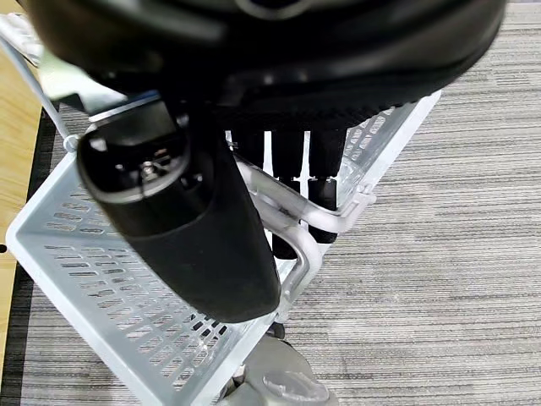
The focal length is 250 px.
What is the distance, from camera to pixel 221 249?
0.216ft

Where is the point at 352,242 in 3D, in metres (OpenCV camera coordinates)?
(0.186, 0.069, 0.578)

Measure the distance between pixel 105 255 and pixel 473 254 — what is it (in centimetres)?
68.5

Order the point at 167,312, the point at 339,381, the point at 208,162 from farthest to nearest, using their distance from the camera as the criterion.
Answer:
the point at 339,381, the point at 167,312, the point at 208,162

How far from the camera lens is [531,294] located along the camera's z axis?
52.2cm

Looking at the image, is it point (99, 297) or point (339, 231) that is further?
point (99, 297)

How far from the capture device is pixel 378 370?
0.515 m

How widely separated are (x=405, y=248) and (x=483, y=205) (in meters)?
0.203

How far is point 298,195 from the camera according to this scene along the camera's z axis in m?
0.102

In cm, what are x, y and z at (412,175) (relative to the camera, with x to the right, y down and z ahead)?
(33.8, -8.6, 60.4)

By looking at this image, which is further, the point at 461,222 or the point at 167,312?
the point at 461,222

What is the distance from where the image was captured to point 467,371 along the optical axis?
0.501m

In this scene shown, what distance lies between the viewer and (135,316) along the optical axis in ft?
0.895

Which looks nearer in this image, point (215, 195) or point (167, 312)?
point (215, 195)

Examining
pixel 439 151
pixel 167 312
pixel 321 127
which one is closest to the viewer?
pixel 321 127

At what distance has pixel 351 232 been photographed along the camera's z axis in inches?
23.00

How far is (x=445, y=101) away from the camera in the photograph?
2.095 ft

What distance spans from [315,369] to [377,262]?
0.258 metres

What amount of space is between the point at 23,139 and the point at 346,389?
0.875 meters

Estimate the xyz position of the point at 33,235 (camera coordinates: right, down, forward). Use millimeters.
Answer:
(-256, 26, 276)

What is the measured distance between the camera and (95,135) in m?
0.055

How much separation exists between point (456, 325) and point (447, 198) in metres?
0.271

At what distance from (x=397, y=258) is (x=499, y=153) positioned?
0.354 meters
